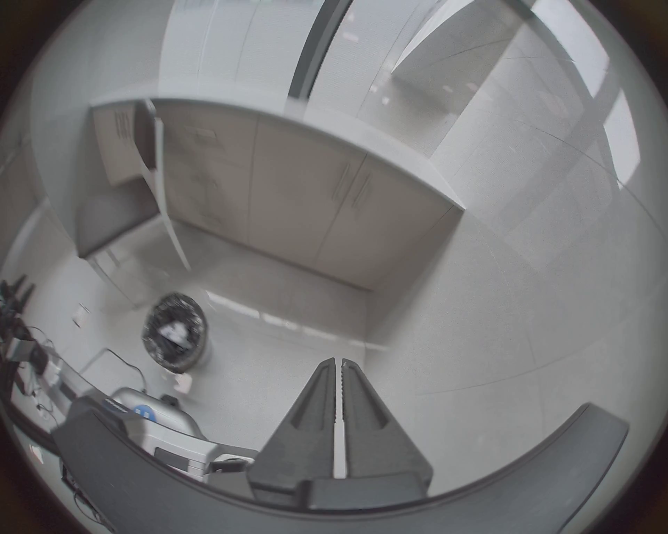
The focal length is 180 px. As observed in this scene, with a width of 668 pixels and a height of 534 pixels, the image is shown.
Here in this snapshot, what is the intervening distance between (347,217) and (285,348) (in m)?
0.676

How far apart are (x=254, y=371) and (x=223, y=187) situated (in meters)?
0.833

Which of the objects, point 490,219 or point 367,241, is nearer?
point 490,219

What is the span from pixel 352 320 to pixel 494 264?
801 millimetres

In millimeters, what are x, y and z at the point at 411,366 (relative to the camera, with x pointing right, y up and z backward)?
(288, -369, -589)

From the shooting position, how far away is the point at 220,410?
0.552 metres

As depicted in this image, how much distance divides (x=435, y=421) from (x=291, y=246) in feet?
3.038

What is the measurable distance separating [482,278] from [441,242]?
0.868ft

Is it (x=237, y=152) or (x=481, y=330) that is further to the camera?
(x=237, y=152)

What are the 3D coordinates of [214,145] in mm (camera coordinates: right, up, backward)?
(-456, 462, -524)

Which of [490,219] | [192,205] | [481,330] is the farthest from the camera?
[192,205]

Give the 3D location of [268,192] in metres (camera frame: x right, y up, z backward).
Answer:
(-0.269, 0.304, -0.676)

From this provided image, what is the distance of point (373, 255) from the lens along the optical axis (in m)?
0.861

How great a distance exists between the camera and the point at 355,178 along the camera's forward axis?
0.590 metres

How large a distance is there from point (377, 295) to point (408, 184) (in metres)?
0.686

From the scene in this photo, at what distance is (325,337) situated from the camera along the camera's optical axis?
3.054 ft

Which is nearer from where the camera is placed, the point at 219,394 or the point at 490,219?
the point at 490,219

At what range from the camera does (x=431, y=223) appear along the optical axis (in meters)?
0.672

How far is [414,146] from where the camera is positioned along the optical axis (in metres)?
0.879

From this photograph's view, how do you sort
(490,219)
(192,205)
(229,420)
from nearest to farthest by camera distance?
(490,219) < (229,420) < (192,205)

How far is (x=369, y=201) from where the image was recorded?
64.9cm

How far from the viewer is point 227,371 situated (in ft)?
2.162

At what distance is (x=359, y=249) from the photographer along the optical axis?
2.781 ft
